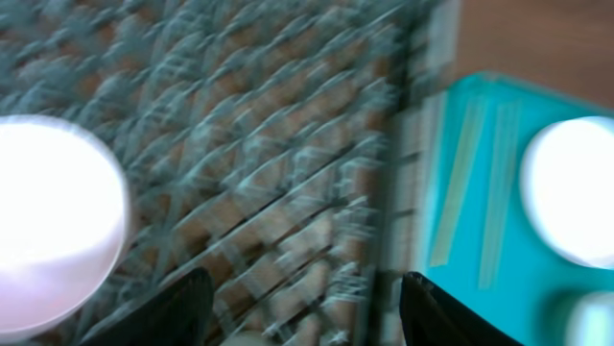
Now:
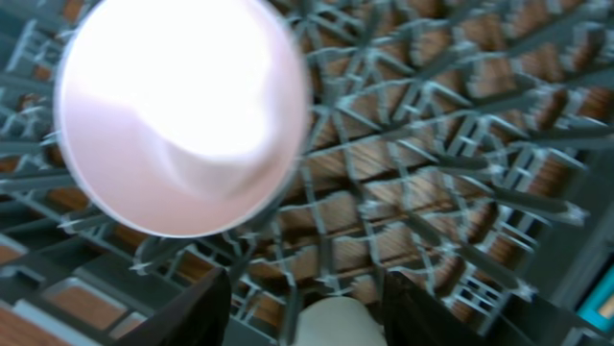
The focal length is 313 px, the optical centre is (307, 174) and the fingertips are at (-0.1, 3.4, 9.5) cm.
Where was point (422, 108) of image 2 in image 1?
[296, 174]
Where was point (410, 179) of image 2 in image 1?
[313, 225]
